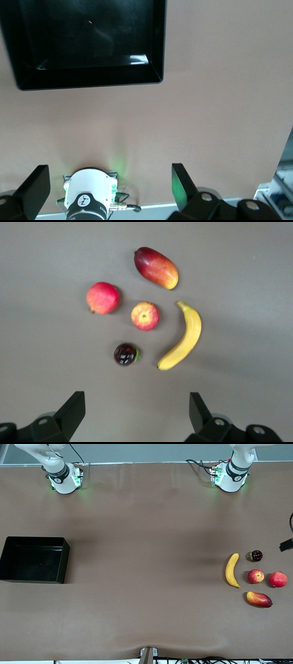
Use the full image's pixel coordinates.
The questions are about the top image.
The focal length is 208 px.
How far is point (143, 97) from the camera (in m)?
0.585
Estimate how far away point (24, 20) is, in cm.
48.0
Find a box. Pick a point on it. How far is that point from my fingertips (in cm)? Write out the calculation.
Where the fingertips would meet: pixel (111, 167), depth ≈ 16.4 cm
Box: pixel (83, 77), depth ≈ 49.2 cm
Ahead = object depth - fingertip depth = 49.2 - 16.4 = 32.8 cm
Right of the fingertips ≈ -8.7 cm
Down from the fingertips ≈ -9.4 cm
Total distance = √(ahead² + right² + down²) = √(32.8² + (-8.7)² + (-9.4)²) = 35.2 cm
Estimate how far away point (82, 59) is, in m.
0.531
